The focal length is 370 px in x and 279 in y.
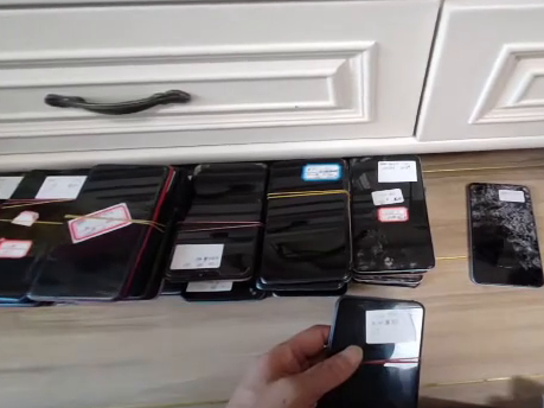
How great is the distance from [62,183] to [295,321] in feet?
0.937

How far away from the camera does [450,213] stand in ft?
1.326

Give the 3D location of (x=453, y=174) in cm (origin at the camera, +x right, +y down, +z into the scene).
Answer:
(23.2, -4.8, 43.1)

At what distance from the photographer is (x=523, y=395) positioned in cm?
30.8

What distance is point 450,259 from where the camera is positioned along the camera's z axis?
1.238 ft

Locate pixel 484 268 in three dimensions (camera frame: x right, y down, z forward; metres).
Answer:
(0.229, 0.095, 0.365)

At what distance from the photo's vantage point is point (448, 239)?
1.277ft

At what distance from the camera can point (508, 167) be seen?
0.419m

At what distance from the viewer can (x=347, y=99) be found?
30.7cm

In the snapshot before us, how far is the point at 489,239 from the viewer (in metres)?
0.374

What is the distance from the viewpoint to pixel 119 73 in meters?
0.304

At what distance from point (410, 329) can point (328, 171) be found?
0.200 metres

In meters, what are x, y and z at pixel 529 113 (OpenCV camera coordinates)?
(0.235, -0.110, 0.286)

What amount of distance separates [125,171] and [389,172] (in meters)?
0.261

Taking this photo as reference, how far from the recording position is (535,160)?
0.414 m
